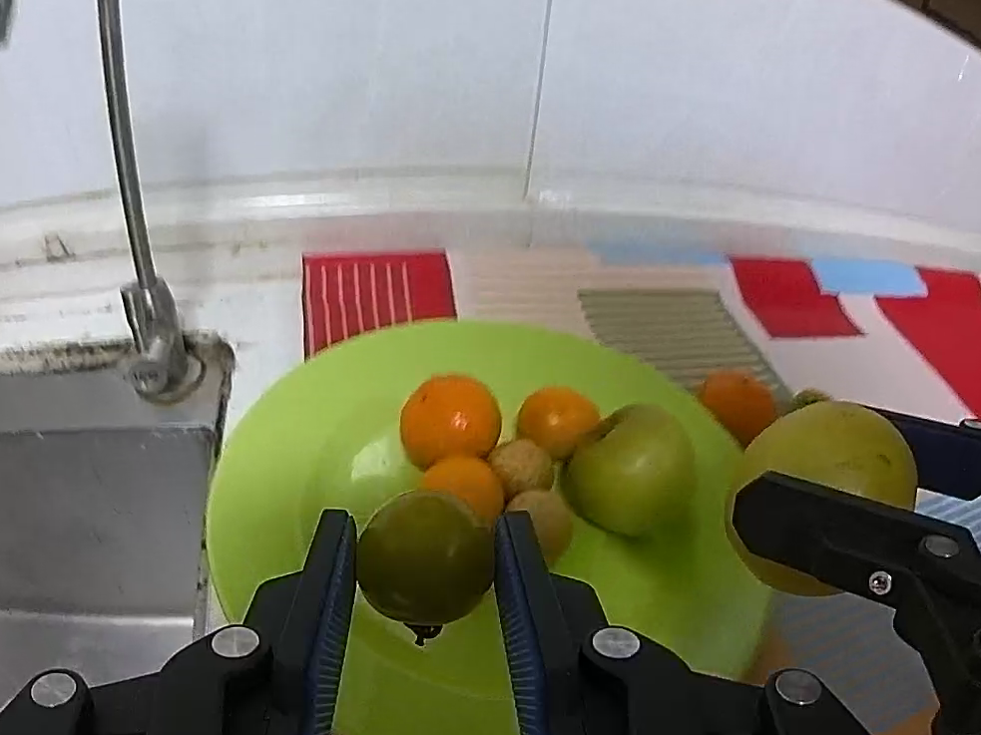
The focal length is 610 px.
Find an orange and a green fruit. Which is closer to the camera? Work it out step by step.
Orange: at (450, 417), depth: about 23.1 cm
Green fruit: at (633, 471), depth: about 20.6 cm
Depths: 20.6 < 23.1
Closer: green fruit
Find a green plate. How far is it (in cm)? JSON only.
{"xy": [317, 444], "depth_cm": 24.7}
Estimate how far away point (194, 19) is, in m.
0.281
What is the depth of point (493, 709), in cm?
16.5
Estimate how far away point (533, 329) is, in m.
0.307
